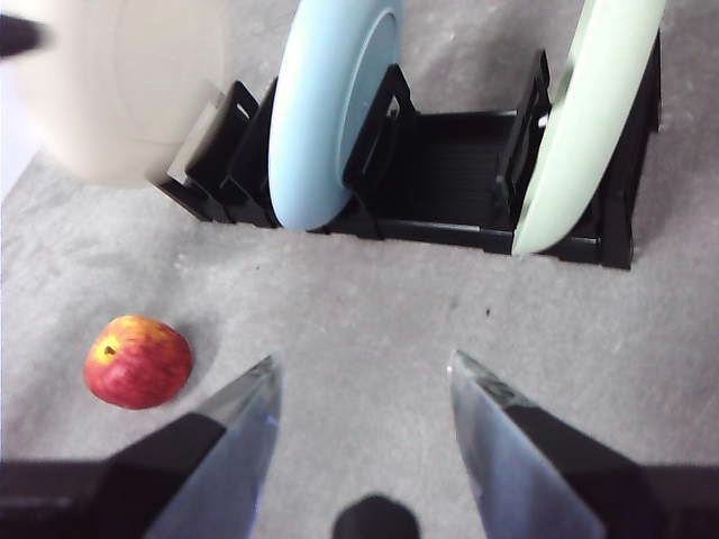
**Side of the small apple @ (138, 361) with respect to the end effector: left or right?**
That's left.

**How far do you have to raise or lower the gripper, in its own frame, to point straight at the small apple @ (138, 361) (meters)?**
The gripper should go 0.131 meters down.

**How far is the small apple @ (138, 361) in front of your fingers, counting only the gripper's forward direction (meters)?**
The small apple @ (138, 361) is 0.216 meters ahead.

